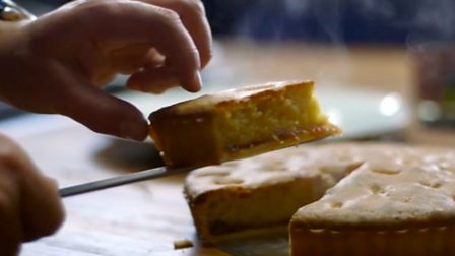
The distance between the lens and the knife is eighty-seven centimetres.
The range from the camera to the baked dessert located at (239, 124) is ninety centimetres.
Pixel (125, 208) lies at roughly one hundred five centimetres from the camera.
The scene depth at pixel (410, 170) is ninety-seven centimetres.
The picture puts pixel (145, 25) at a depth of eighty-seven centimetres.
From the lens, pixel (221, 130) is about eighty-nine centimetres away.
